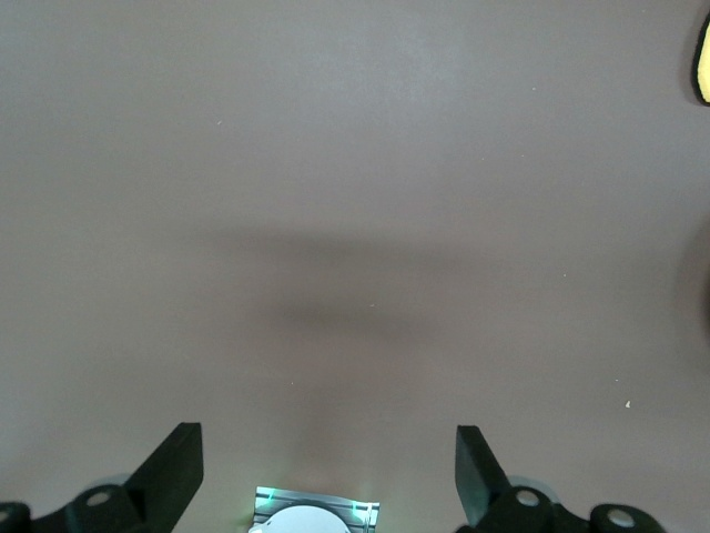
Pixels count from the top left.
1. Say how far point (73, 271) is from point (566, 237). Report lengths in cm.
Roughly 64.9 centimetres.
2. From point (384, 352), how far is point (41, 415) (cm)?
Roughly 52.4 centimetres.
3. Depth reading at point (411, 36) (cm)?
Roughly 48.3 centimetres.
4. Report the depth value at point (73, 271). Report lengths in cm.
Roughly 57.3 centimetres.
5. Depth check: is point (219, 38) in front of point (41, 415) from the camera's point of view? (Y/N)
Y.
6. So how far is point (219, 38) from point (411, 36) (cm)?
Roughly 21.9 centimetres.
